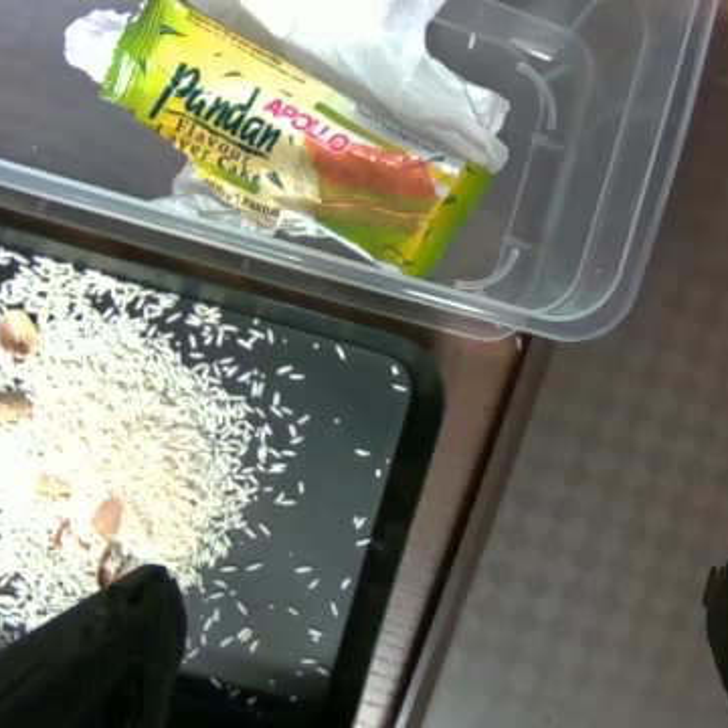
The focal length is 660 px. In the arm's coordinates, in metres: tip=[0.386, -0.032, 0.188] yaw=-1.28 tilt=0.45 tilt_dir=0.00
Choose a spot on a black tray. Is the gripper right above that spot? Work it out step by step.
Black tray: at (375, 415)
Where the gripper would land: (374, 430)
Gap right in the image: about 0.000 m
Gap up in the image: about 0.006 m
Image right, in the arm's axes = (cos(yaw), sin(yaw)) = (cos(-1.28), sin(-1.28)) = (0.287, -0.958)
Image up, in the arm's axes = (-sin(yaw), cos(yaw)) = (0.958, 0.287)
Move = gap right * image right + gap up * image up = 0.000 * (0.287, -0.958) + 0.006 * (0.958, 0.287) = (0.006, 0.002) m
New position = tip + move = (0.386, -0.032) + (0.006, 0.002) = (0.392, -0.030) m
Length of the move = sqrt(0.006^2 + 0.002^2) = 0.006 m
Lined up (within 0.02 m)? 0.006 < 0.02, so yes
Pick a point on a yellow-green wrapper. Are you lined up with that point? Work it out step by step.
Yellow-green wrapper: at (294, 152)
Where the gripper would land: (374, 430)
Gap right in the image: about -0.033 m
Gap up in the image: about 0.109 m
Image right, in the arm's axes = (cos(yaw), sin(yaw)) = (cos(-1.28), sin(-1.28)) = (0.287, -0.958)
Image up, in the arm's axes = (-sin(yaw), cos(yaw)) = (0.958, 0.287)
Move = gap right * image right + gap up * image up = -0.033 * (0.287, -0.958) + 0.109 * (0.958, 0.287) = (0.095, 0.063) m
New position = tip + move = (0.386, -0.032) + (0.095, 0.063) = (0.481, 0.031) m
Length of the move = sqrt(0.095^2 + 0.063^2) = 0.114 m
Lined up (within 0.02 m)? 0.114 >= 0.02, so no
